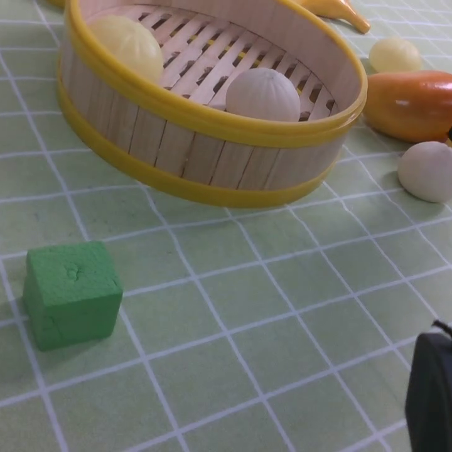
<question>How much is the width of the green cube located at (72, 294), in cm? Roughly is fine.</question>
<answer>5 cm.</answer>
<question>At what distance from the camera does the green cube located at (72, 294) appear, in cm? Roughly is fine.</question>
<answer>25 cm.</answer>
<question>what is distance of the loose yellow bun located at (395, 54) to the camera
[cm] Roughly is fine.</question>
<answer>58 cm.</answer>
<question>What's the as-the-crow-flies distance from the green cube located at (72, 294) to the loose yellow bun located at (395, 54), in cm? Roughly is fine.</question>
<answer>46 cm.</answer>
